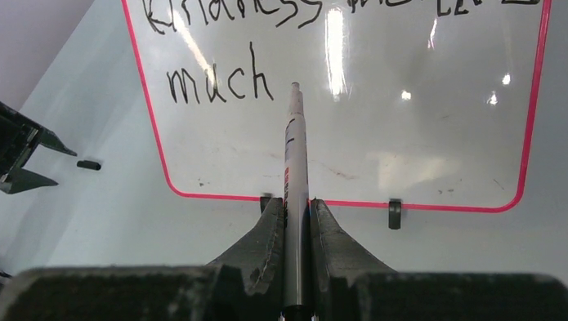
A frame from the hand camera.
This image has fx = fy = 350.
**Question:** Which sits further from the lens, the point at (88, 127) or the point at (328, 180)?
Options: the point at (328, 180) | the point at (88, 127)
**Answer:** the point at (88, 127)

**Question:** If I'm looking through this camera, how far away is the point at (248, 80)?
Options: 38.8 cm | 73.7 cm | 140.0 cm
**Answer:** 38.8 cm

**Question:** When you look at this picture and think about how far things are from the camera, which would you say is nearer, the point at (133, 32) or the point at (384, 11)?
Options: the point at (133, 32) | the point at (384, 11)
**Answer:** the point at (384, 11)

**Question:** How far does the point at (259, 98) lie from the point of view of this shot?
Options: 78.7 cm | 157.9 cm | 39.2 cm
**Answer:** 39.2 cm

**Question:** What is the depth value of the point at (418, 109)?
Options: 34.2 cm | 61.3 cm
**Answer:** 34.2 cm

